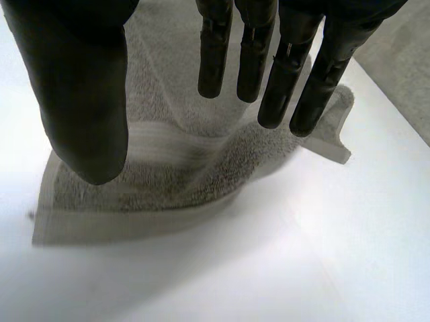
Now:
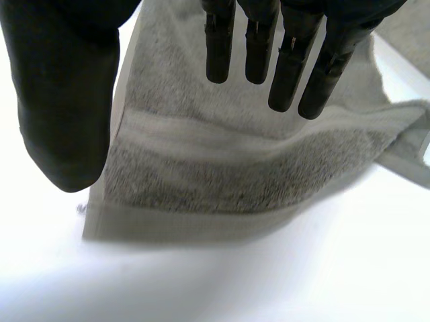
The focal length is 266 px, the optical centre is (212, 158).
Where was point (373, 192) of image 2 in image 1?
[298, 173]
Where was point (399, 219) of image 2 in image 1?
[316, 194]
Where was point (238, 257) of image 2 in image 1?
[182, 246]
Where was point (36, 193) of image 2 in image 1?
out of view
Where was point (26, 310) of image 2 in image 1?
out of view
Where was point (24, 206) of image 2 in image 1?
out of view
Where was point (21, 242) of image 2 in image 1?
out of view
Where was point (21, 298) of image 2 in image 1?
out of view
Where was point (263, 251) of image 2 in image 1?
[203, 238]
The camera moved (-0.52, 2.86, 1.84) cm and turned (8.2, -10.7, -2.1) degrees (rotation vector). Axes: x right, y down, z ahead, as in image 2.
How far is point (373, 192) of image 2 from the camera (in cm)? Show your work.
Same point in image 1: (298, 173)
Lens distortion: small
With the camera's turn undone = (298, 173) rotated by (-8.2, 10.7, 2.1) degrees = (358, 219)
Parallax in y = 219 - 192 = 27 px
Pixels from centre = 219 - 158 = 61 px
Depth = (focal length · move down - pixels from centre · move ahead) / parallax = (266 · 2.86 - 61 · 1.84) / 27 = (760.76 - 112.24) / 27 = 648.52 / 27 = 24.0 cm
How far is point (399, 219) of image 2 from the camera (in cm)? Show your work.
Same point in image 1: (316, 194)
Lens distortion: small
With the camera's turn undone = (316, 194) rotated by (-8.2, 10.7, 2.1) degrees = (381, 245)
Parallax in y = 245 - 219 = 26 px
Pixels from centre = 245 - 158 = 87 px
Depth = (focal length · move down - pixels from centre · move ahead) / parallax = (266 · 2.86 - 87 · 1.84) / 26 = (760.76 - 160.08) / 26 = 600.68 / 26 = 23.1 cm
